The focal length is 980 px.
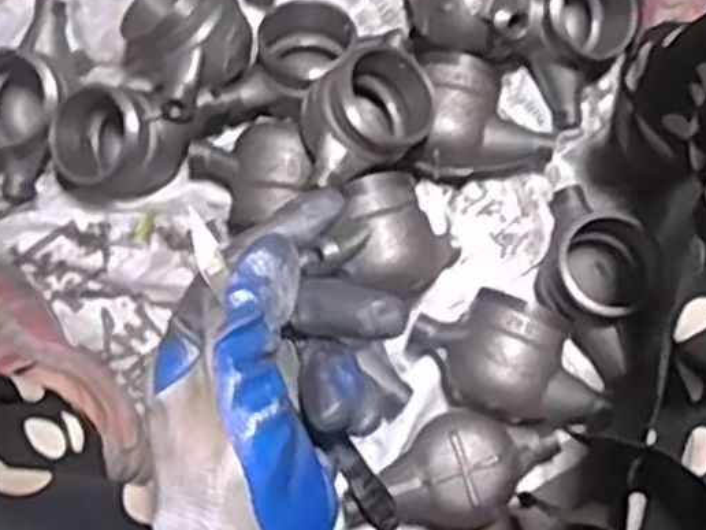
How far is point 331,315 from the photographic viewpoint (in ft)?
1.26

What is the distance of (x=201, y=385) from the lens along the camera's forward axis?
0.34m

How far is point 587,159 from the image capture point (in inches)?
31.61

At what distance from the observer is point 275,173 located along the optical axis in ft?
2.46

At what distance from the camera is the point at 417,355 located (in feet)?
2.59

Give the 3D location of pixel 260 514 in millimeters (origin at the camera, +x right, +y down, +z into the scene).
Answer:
(-30, 82, 339)

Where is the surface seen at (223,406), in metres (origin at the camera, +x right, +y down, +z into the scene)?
(-0.043, 0.047, 0.339)

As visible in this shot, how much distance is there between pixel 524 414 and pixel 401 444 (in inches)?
4.38

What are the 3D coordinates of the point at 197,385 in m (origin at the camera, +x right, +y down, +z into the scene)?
(-0.053, 0.041, 0.346)

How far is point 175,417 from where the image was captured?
348 millimetres

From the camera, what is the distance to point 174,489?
0.34m

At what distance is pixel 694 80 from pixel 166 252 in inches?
17.55

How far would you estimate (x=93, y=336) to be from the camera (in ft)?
2.69

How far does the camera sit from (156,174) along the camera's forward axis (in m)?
0.79
